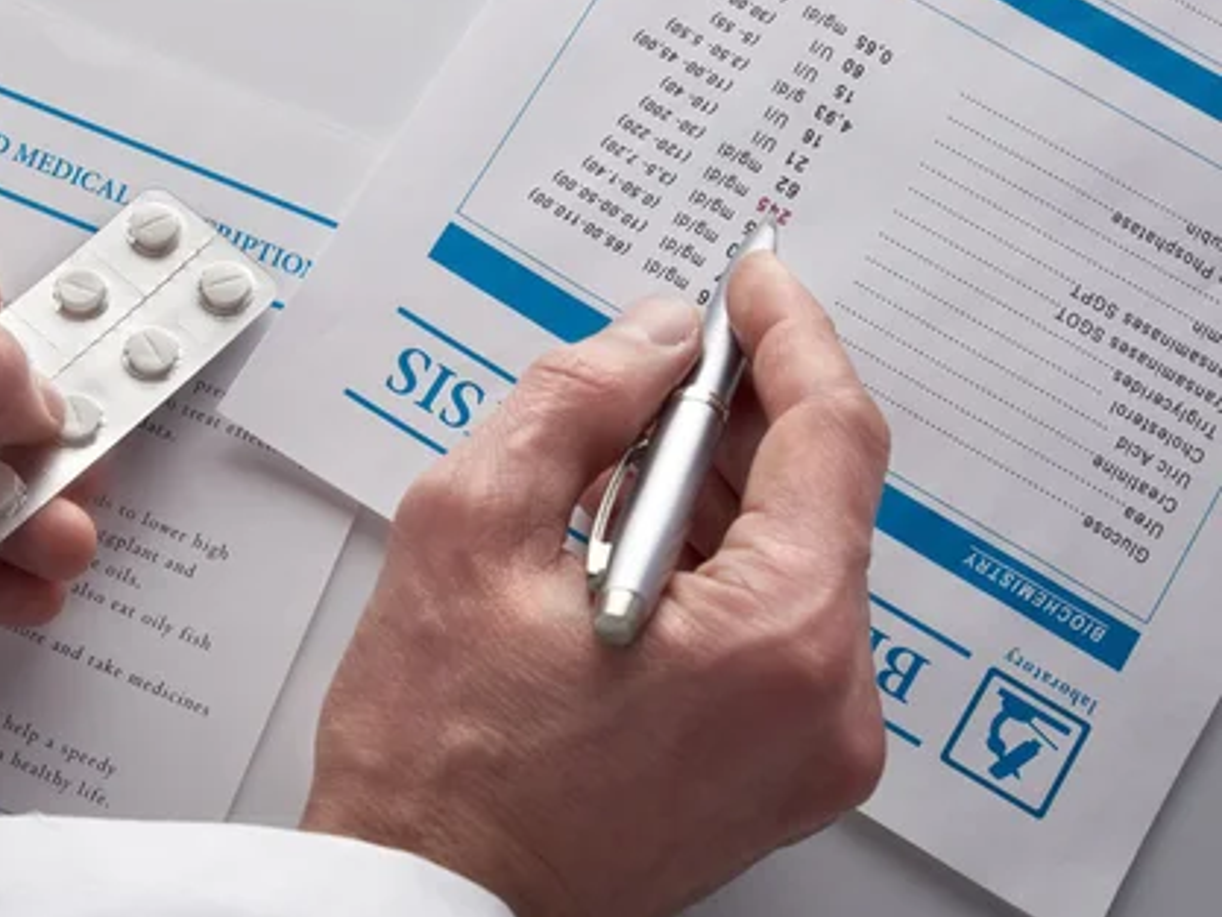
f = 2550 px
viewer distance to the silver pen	53 centimetres
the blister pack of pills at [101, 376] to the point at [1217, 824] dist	28 centimetres
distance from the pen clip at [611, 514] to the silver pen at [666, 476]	2 centimetres
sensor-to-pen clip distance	54 centimetres
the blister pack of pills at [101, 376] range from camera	60 centimetres
